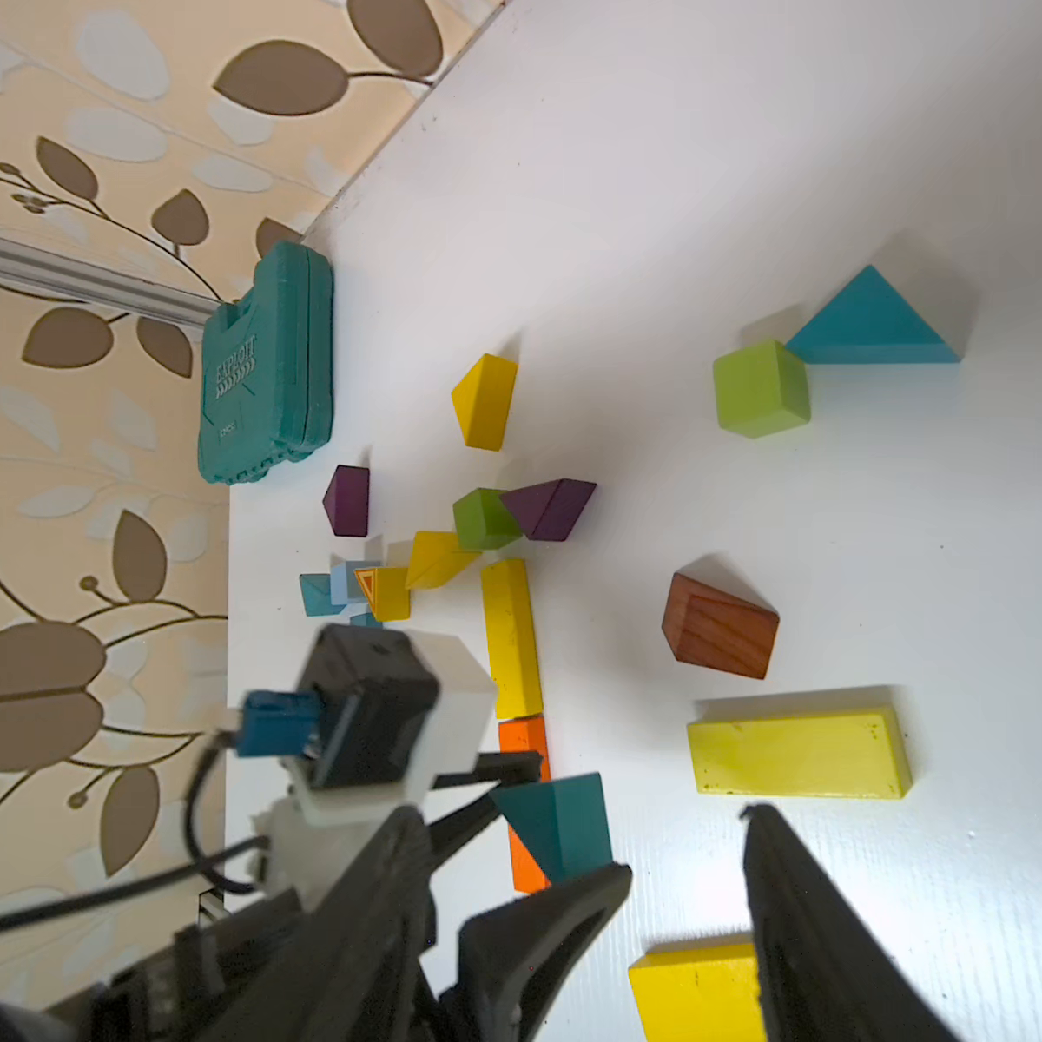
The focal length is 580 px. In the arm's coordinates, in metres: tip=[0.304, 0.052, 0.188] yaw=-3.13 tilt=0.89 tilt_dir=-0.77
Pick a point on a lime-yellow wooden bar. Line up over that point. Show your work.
Lime-yellow wooden bar: at (798, 754)
Where the gripper would land: (884, 691)
Gap right in the picture ~ -0.030 m
Gap up in the picture ~ -0.026 m
Picture right, in the arm's axes = (cos(yaw), sin(yaw)) = (cos(-3.13), sin(-3.13)) = (-1.000, -0.012)
Picture up, in the arm's axes = (-sin(yaw), cos(yaw)) = (0.012, -1.000)
Move = gap right * picture right + gap up * picture up = -0.030 * (-1.000, -0.012) + (-0.026) * (0.012, -1.000) = (0.030, 0.026) m
New position = tip + move = (0.304, 0.052) + (0.030, 0.026) = (0.334, 0.078) m
Distance to move = sqrt(0.030**2 + 0.026**2) = 0.040 m
Lined up to begin with (within 0.02 m)? 0.040 >= 0.02, so no
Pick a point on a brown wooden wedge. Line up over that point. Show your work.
Brown wooden wedge: at (720, 628)
Where the gripper would land: (884, 691)
Gap right in the picture ~ -0.061 m
Gap up in the picture ~ 0.021 m
Picture right, in the arm's axes = (cos(yaw), sin(yaw)) = (cos(-3.13), sin(-3.13)) = (-1.000, -0.012)
Picture up, in the arm's axes = (-sin(yaw), cos(yaw)) = (0.012, -1.000)
Move = gap right * picture right + gap up * picture up = -0.061 * (-1.000, -0.012) + 0.021 * (0.012, -1.000) = (0.061, -0.020) m
New position = tip + move = (0.304, 0.052) + (0.061, -0.020) = (0.365, 0.032) m
Distance to move = sqrt(0.061**2 + (-0.020)**2) = 0.064 m
Lined up to begin with (within 0.02 m)? 0.064 >= 0.02, so no
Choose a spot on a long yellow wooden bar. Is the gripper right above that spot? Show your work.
Long yellow wooden bar: at (511, 636)
Where the gripper would land: (884, 691)
Gap right in the picture ~ -0.205 m
Gap up in the picture ~ 0.008 m
Picture right, in the arm's axes = (cos(yaw), sin(yaw)) = (cos(-3.13), sin(-3.13)) = (-1.000, -0.012)
Picture up, in the arm's axes = (-sin(yaw), cos(yaw)) = (0.012, -1.000)
Move = gap right * picture right + gap up * picture up = -0.205 * (-1.000, -0.012) + 0.008 * (0.012, -1.000) = (0.205, -0.006) m
New position = tip + move = (0.304, 0.052) + (0.205, -0.006) = (0.509, 0.046) m
Distance to move = sqrt(0.205**2 + (-0.006)**2) = 0.205 m
Lined up (within 0.02 m)? 0.205 >= 0.02, so no
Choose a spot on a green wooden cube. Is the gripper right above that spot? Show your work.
Green wooden cube: at (483, 519)
Where the gripper would land: (884, 691)
Gap right in the picture ~ -0.216 m
Gap up in the picture ~ 0.076 m
Picture right, in the arm's axes = (cos(yaw), sin(yaw)) = (cos(-3.13), sin(-3.13)) = (-1.000, -0.012)
Picture up, in the arm's axes = (-sin(yaw), cos(yaw)) = (0.012, -1.000)
Move = gap right * picture right + gap up * picture up = -0.216 * (-1.000, -0.012) + 0.076 * (0.012, -1.000) = (0.217, -0.073) m
New position = tip + move = (0.304, 0.052) + (0.217, -0.073) = (0.521, -0.021) m
Distance to move = sqrt(0.217**2 + (-0.073)**2) = 0.229 m
Lined up (within 0.02 m)? 0.229 >= 0.02, so no
